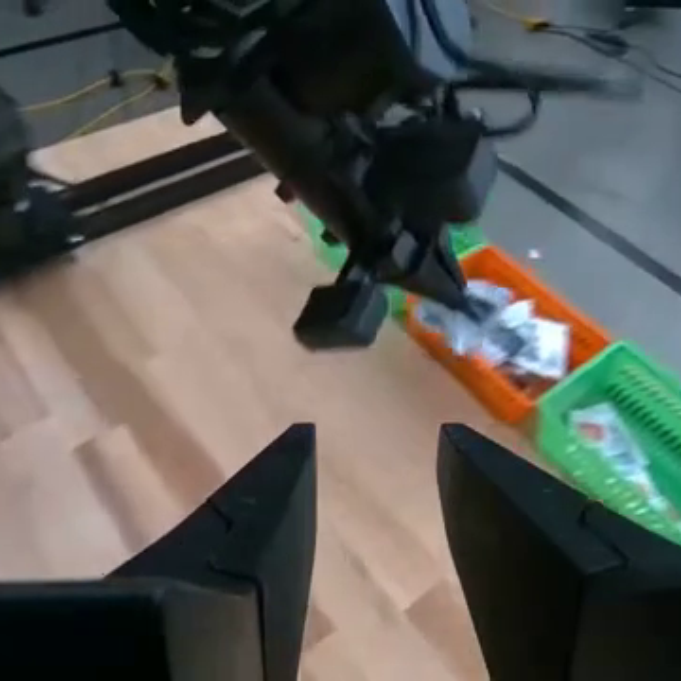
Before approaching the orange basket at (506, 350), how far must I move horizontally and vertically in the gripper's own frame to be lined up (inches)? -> The gripper should go 5.3 in right and 5.1 in down.
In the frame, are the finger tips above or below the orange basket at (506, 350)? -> In the frame, the finger tips are below the orange basket at (506, 350).
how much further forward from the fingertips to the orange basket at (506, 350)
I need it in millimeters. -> Approximately 374 mm.
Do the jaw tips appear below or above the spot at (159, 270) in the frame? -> In the frame, the jaw tips are below the spot at (159, 270).
